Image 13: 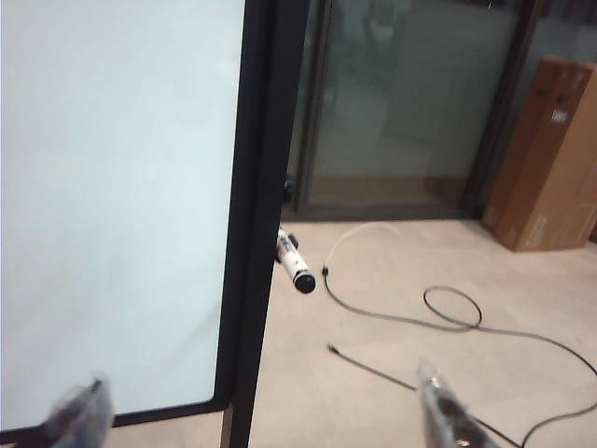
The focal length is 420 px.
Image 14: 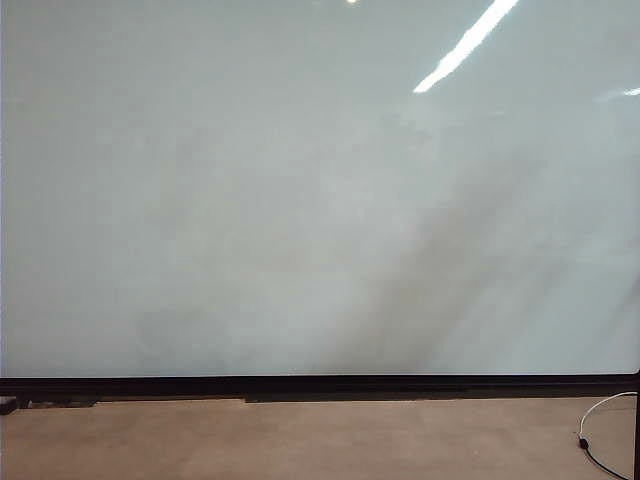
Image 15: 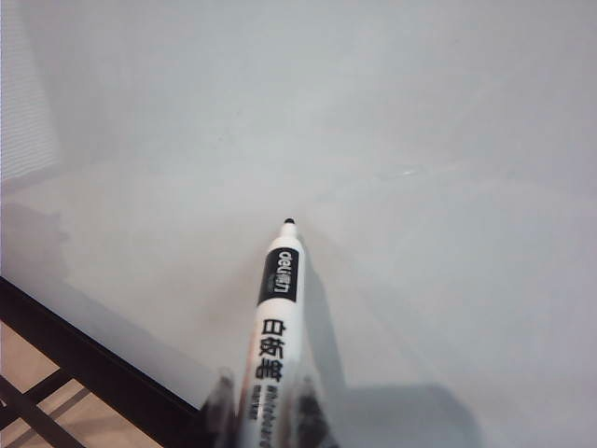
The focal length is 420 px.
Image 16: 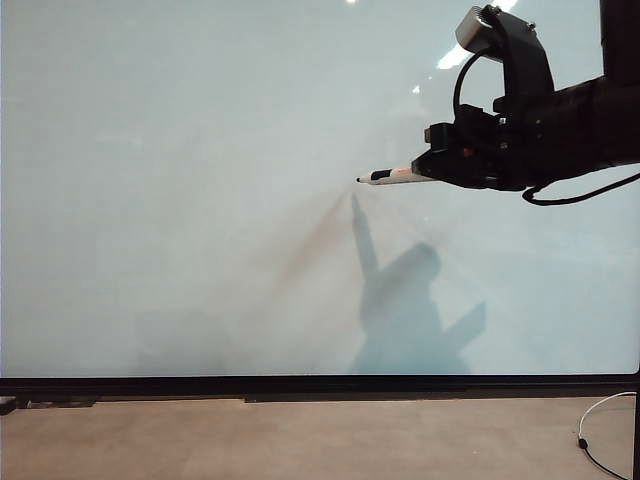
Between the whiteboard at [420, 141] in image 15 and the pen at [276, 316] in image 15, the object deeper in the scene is the whiteboard.
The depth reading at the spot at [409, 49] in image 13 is 2.02 m.
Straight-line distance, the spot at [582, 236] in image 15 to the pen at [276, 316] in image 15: 0.10 m.
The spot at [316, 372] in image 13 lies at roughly 1.33 m from the camera.
